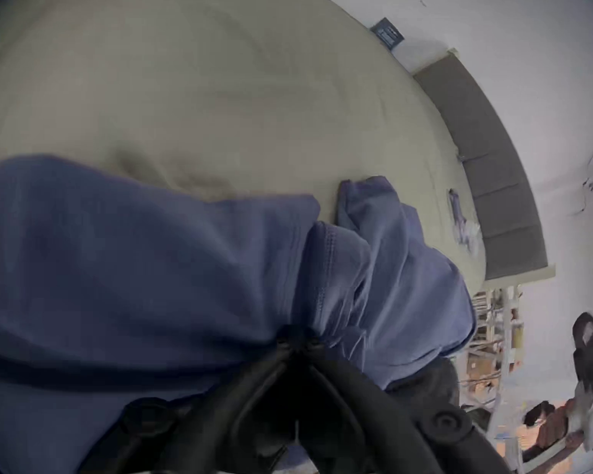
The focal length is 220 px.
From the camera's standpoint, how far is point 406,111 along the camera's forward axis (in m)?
0.383

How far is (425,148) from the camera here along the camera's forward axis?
1.304 feet

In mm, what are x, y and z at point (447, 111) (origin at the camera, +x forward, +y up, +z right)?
(733, 588, 698)

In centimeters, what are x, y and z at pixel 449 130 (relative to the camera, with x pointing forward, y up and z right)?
(73.5, 47.8, 67.9)

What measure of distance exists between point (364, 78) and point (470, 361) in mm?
3910

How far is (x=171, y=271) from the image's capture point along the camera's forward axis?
0.086 m

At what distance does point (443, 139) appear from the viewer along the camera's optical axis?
0.617 meters

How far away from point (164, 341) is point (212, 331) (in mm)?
25

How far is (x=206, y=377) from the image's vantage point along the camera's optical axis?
0.295 feet

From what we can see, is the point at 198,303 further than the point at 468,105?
No

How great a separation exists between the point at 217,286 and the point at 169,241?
30mm

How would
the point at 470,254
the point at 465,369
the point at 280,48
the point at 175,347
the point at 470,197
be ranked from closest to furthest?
the point at 175,347
the point at 280,48
the point at 470,254
the point at 470,197
the point at 465,369

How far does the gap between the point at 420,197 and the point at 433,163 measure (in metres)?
0.219

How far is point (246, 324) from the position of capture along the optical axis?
0.322ft

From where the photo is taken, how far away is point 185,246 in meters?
0.089

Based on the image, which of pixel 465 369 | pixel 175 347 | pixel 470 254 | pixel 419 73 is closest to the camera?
pixel 175 347

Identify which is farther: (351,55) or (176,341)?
(351,55)

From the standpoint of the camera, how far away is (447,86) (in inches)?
28.51

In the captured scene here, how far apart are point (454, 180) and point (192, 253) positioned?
0.740m

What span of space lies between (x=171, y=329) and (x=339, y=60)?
0.340 m

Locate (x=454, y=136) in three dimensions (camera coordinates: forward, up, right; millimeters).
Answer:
(715, 443, 688)

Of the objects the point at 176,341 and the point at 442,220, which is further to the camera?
the point at 442,220

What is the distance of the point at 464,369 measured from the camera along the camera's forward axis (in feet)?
7.292
